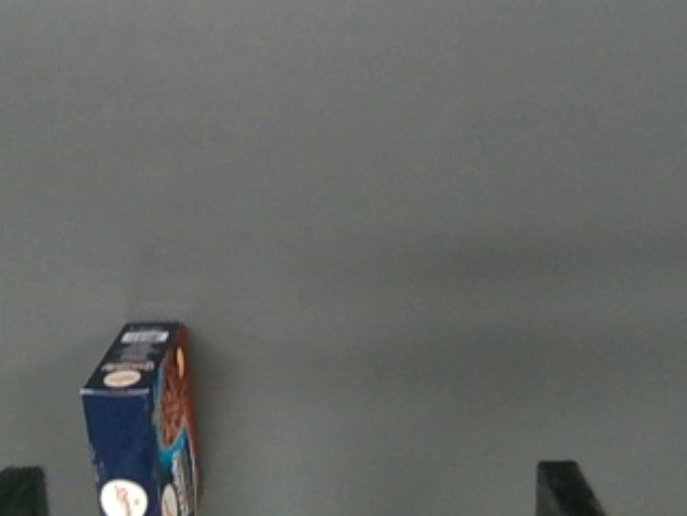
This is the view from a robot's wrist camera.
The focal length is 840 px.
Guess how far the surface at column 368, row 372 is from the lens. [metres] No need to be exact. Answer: About 0.63 m from the camera.
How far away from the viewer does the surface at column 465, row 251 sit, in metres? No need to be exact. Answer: Depth: 0.60 m.
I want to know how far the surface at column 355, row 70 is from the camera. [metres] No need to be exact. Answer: The camera is 0.56 m from the surface at column 355, row 70.
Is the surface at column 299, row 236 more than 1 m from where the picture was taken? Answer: No.
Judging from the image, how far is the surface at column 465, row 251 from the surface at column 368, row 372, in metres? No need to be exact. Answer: Roughly 0.12 m in a straight line.
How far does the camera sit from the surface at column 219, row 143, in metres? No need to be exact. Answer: About 0.57 m from the camera.
